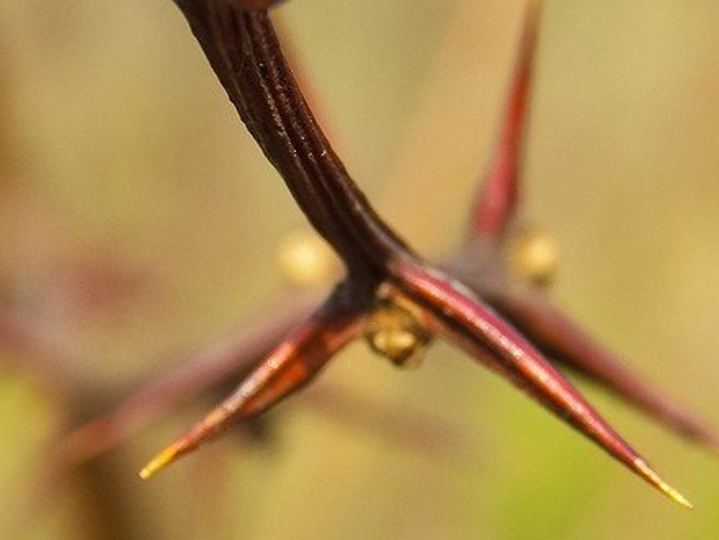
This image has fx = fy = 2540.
The vector from the curved thorn at [517, 364] to point [303, 151] has a length of 0.5 inches.
The curved thorn at [517, 364] sits 4.2 inches from the camera.
Straight-line distance, point [321, 172] to point [406, 280]: 0.4 inches.
